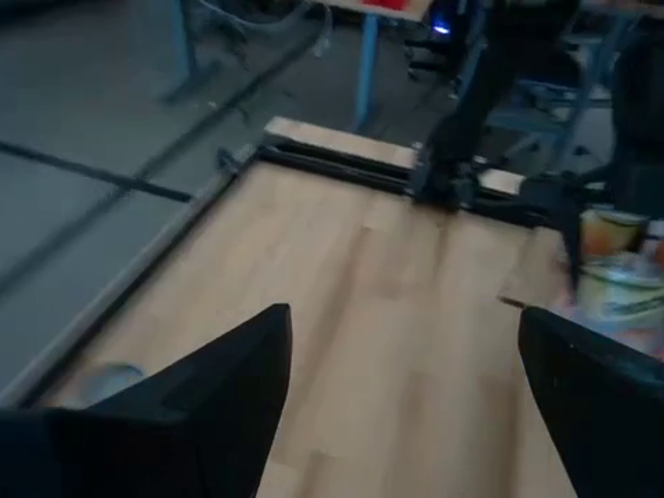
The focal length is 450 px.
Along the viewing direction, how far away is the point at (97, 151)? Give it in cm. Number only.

263.5

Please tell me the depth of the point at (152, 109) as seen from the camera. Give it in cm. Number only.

302.5

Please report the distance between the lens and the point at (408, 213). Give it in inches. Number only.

32.6

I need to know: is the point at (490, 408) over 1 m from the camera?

no

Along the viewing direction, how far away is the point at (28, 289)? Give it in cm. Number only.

187.6

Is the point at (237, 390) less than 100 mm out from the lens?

yes

